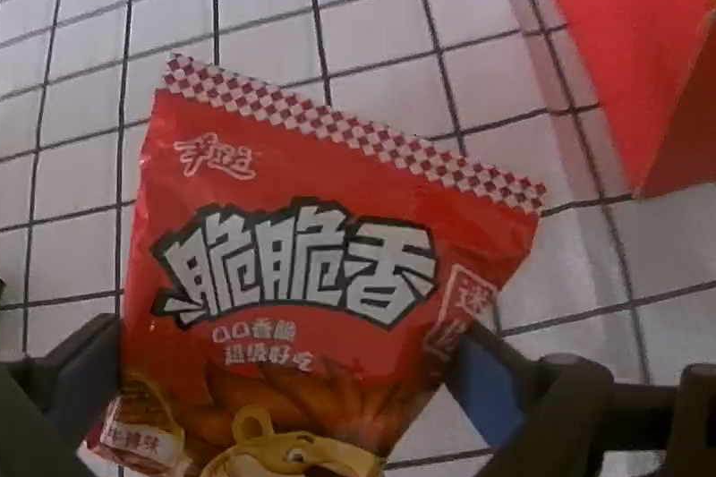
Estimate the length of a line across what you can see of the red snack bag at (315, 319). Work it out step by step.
True size ≈ 6.4 cm
Opposite edges: (131, 253), (446, 367)
Size in the image = √((446 - 131)² + (367 - 253)²) = 335 px
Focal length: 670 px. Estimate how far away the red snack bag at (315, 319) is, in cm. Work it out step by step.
Depth = focal length × true size / size in the image = 670 × 6.4 / 335 = 12.8 cm
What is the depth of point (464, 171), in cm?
12.1
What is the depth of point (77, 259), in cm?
26.8
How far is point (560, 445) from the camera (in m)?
0.068
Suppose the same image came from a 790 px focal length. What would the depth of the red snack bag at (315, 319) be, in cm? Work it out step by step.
Depth = focal length × true size / size in the image = 790 × 6.4 / 335 = 15.1 cm
